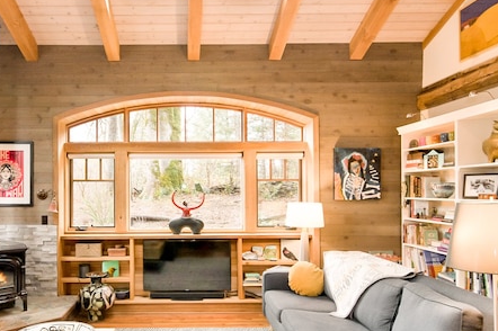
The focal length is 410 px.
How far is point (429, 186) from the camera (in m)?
4.371
